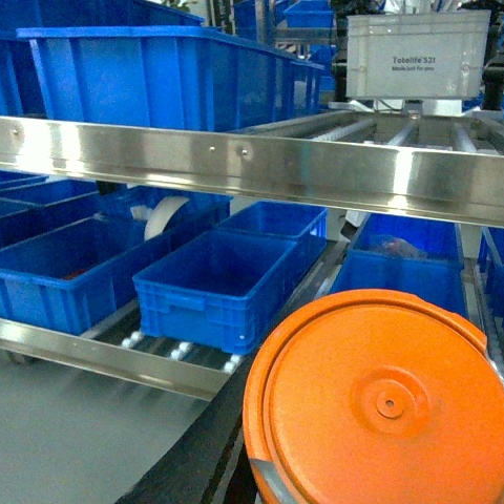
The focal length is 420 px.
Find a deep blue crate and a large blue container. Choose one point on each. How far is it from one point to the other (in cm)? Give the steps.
Deep blue crate: pixel (435, 282), depth ≈ 126.6 cm
Large blue container: pixel (179, 78), depth ≈ 67.8 cm
Offset in the image plane ≈ 69.6 cm
Depth offset = 126.6 − 67.8 = 58.8 cm
Straight-line distance = √(offset in the image plane² + depth offset²) = √(69.6² + 58.8²) = 91.1 cm
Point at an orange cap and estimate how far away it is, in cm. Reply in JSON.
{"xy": [379, 403], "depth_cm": 6.7}
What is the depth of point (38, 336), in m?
1.13
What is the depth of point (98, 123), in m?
0.76
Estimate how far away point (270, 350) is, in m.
0.07
